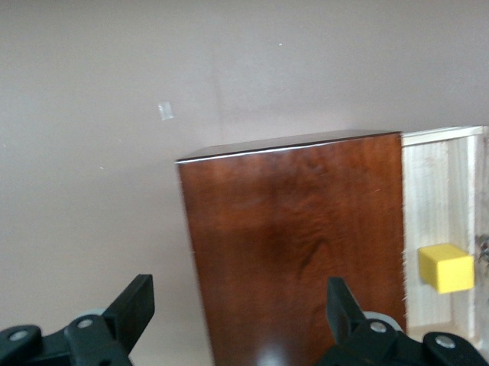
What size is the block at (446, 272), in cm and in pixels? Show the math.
Physical size ~ 7.1 cm
Endpoints: (444, 243), (448, 293)
Size in the image = sqrt((448 - 444)**2 + (293 - 243)**2) = 50 px
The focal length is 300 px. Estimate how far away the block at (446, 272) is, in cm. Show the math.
Depth = focal length * physical size / size in the image = 300 * 7.1 / 50 = 42.6 cm
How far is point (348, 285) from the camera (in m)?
0.36
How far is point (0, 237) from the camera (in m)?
0.59
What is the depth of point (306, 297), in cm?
36.9
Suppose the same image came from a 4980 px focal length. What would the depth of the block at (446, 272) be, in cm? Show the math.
Depth = focal length * physical size / size in the image = 4980 * 7.1 / 50 = 707.2 cm
